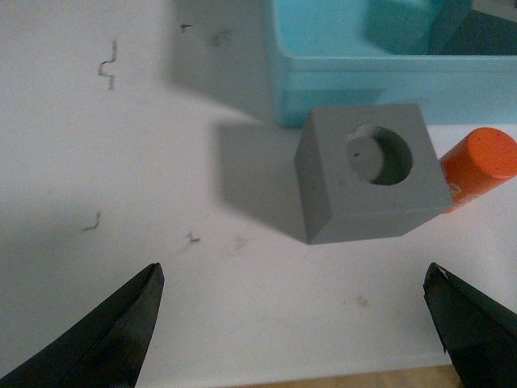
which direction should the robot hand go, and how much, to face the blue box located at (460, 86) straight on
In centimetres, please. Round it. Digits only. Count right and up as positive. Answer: (17, 1)
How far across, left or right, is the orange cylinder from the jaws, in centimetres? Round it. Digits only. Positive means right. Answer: 16
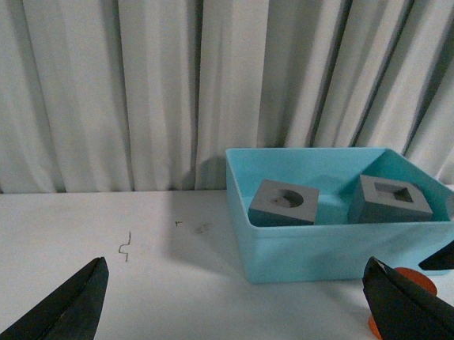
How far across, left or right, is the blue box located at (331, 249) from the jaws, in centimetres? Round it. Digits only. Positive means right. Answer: 16
